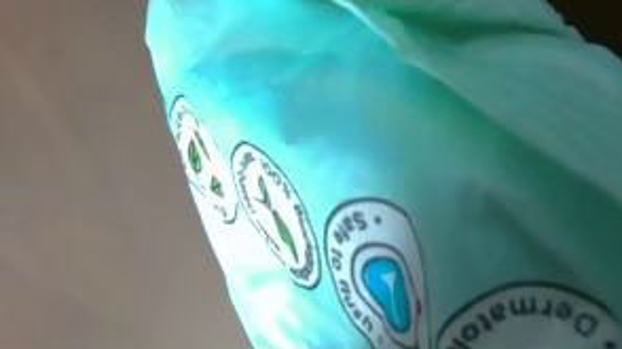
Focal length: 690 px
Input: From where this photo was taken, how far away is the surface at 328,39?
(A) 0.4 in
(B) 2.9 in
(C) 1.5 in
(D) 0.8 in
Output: (B)
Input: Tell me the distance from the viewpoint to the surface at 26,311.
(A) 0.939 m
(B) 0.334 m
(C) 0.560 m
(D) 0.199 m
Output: (D)
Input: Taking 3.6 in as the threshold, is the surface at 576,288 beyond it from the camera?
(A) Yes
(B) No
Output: (B)
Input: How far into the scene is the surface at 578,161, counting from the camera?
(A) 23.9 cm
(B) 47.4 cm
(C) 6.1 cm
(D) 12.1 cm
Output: (C)
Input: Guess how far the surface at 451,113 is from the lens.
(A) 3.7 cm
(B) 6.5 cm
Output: (B)
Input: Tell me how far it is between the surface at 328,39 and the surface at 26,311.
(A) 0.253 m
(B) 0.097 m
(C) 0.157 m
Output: (C)
